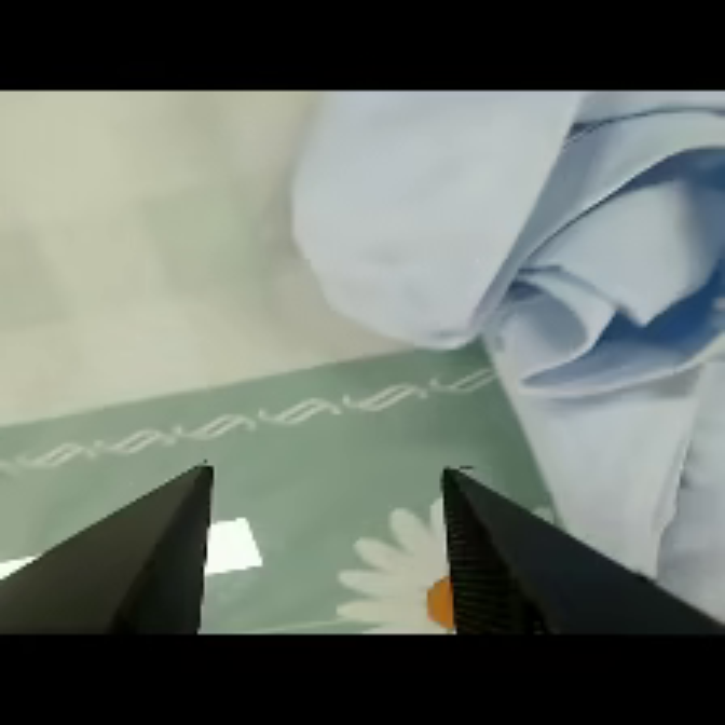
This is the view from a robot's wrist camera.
For this photo, is the spot at pixel 43,156 or the spot at pixel 234,425 closer to the camera?
The spot at pixel 43,156.
Give me the direct distance from the spot at pixel 383,328 to the spot at pixel 438,483.
7.5 centimetres.
Between the spot at pixel 351,241 and the spot at pixel 234,425, what's the distance?
9.2 centimetres.
How far would I have to move to get from the spot at pixel 668,357 to the spot at pixel 43,156 in a straight line?
23.8 centimetres.
